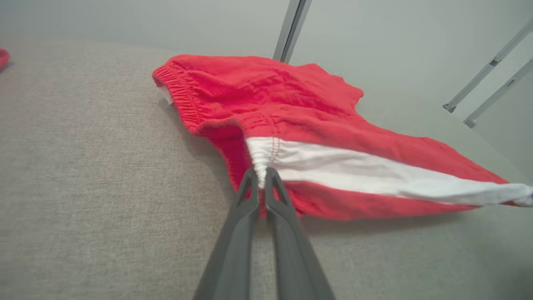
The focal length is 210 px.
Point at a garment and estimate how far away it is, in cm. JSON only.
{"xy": [378, 178], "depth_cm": 13.9}
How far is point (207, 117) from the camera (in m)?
0.180
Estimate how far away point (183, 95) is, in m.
0.182
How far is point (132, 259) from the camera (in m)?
0.122
